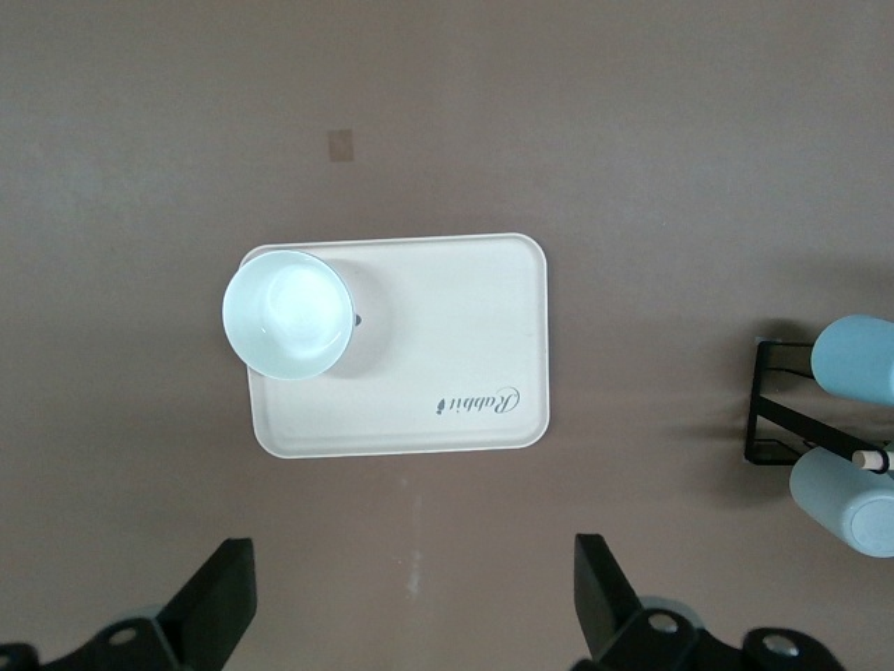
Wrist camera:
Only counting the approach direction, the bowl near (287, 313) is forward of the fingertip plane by 15.0 inches.
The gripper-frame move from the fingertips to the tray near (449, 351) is 0.3 inches to the right, 0.7 inches up and 15.7 inches forward.
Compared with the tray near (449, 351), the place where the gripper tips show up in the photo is lower.
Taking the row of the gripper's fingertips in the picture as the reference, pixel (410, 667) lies below it.
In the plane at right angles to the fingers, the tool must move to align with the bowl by 6.1 inches to the left and 2.2 inches up.
